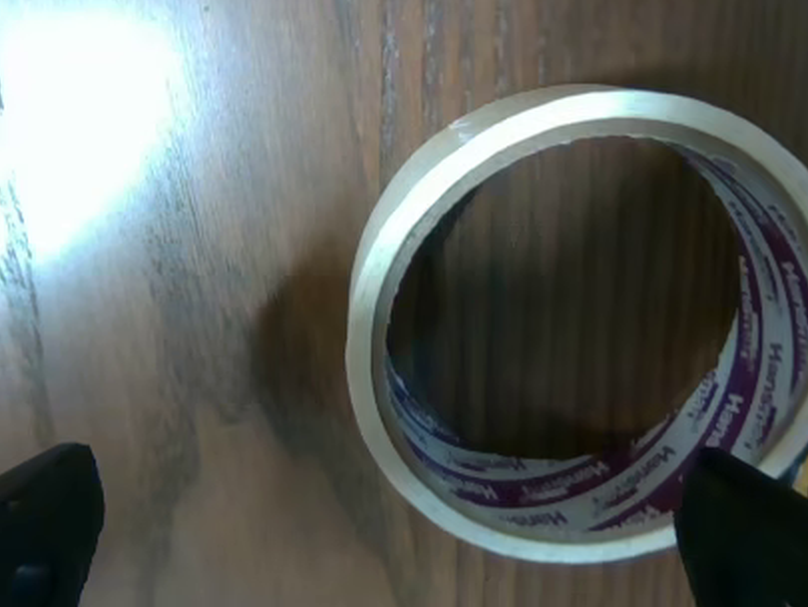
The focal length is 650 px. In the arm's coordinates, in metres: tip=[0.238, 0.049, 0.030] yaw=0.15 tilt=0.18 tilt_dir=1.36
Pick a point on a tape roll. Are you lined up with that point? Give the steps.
Tape roll: pixel (581, 510)
Going straight down, the gripper lands at: (371, 408)
Offset right in the image ~ 0.043 m
Offset up in the image ~ -0.029 m
Image right, in the arm's axes = (cos(yaw), sin(yaw)) = (cos(0.15), sin(0.15)) = (0.989, 0.149)
Image up, in the arm's axes = (-sin(yaw), cos(yaw)) = (-0.149, 0.989)
Move = offset right * image right + offset up * image up = 0.043 * (0.989, 0.149) + (-0.029) * (-0.149, 0.989) = (0.047, -0.022) m
Target = tip + move = (0.238, 0.049) + (0.047, -0.022) = (0.285, 0.027) m
Length of the move = sqrt(0.047**2 + (-0.022)**2) = 0.052 m
Lined up (within 0.02 m)? 0.052 >= 0.02, so no
